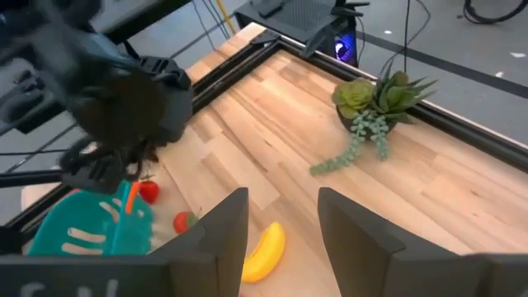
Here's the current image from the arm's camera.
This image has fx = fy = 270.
<question>Which way, right or left, would I slide the gripper in a photo edit to move it away from the leafy plant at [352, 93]?</question>
<answer>left</answer>
<question>With columns numbered from the left edge, is the column shift that would bring the leafy plant to the centre positive or negative?</question>
<answer>negative</answer>
